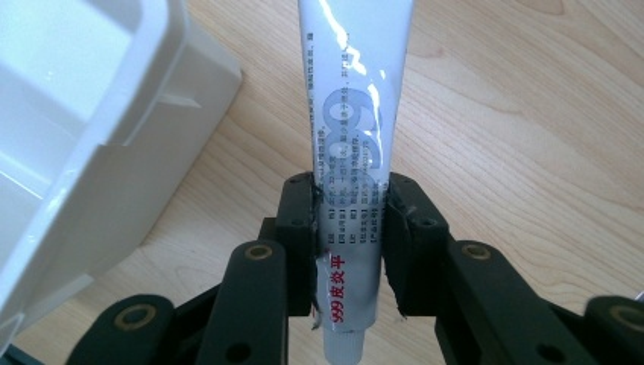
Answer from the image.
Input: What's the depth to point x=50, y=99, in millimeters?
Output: 216 millimetres
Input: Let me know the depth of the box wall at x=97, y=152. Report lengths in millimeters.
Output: 94 millimetres
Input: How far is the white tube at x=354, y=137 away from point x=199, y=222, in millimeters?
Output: 176 millimetres
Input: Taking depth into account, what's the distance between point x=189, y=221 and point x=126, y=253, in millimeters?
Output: 42 millimetres
